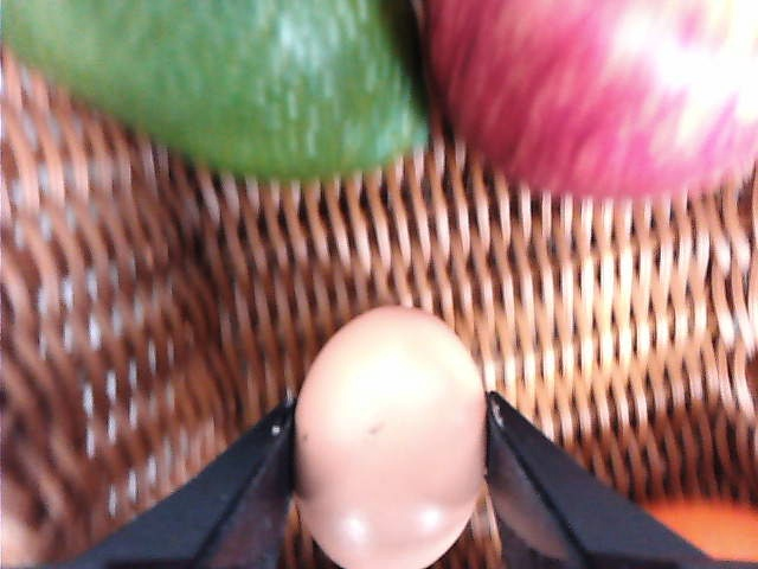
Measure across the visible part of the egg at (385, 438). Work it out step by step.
Physical size ≈ 3.7 cm
Edges: (295, 438), (485, 438)
Size in pixels = 485 − 295 = 190 px
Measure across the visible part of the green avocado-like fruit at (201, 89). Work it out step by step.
Physical size ≈ 5.9 cm
Edges: (70, 89), (423, 89)
Size in pixels = 423 − 70 = 353 px
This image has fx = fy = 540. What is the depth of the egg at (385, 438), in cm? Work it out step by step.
Depth = focal length × physical size ÷ size in pixels = 540 × 3.7 ÷ 190 = 10.5 cm
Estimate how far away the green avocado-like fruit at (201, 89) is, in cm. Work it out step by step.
Depth = focal length × physical size ÷ size in pixels = 540 × 5.9 ÷ 353 = 9.0 cm
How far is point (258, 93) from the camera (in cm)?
8.3
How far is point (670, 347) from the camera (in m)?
0.14
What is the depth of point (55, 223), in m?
0.10
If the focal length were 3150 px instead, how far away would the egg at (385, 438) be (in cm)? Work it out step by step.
Depth = focal length × physical size ÷ size in pixels = 3150 × 3.7 ÷ 190 = 61.3 cm
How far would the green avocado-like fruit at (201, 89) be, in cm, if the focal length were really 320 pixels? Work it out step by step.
Depth = focal length × physical size ÷ size in pixels = 320 × 5.9 ÷ 353 = 5.3 cm
